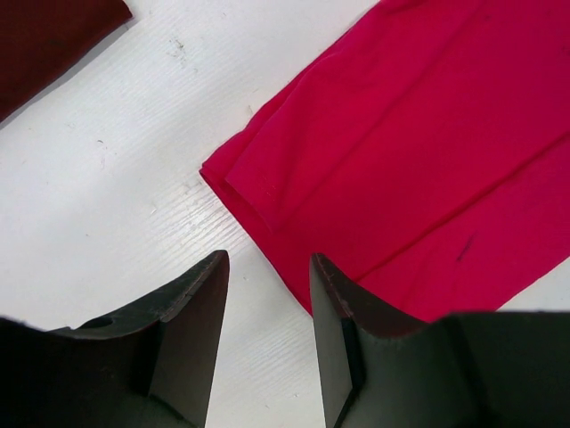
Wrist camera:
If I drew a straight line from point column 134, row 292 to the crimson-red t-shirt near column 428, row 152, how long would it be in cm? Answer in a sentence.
That's roughly 25.2 cm.
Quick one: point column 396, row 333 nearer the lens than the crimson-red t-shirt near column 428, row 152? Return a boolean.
true
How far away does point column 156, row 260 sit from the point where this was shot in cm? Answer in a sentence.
Its depth is about 27.2 cm.
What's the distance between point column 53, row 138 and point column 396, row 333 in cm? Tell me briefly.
About 29.7 cm.
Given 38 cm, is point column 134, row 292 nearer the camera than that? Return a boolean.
true
